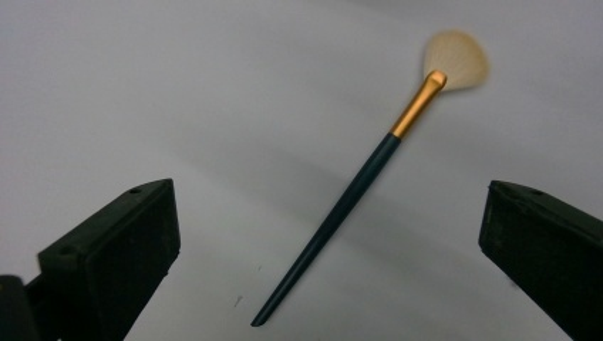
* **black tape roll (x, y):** not in frame
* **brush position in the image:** (349, 203)
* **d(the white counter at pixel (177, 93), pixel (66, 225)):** 9.4 centimeters
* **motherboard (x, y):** no motherboard visible
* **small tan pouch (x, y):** small tan pouch not visible
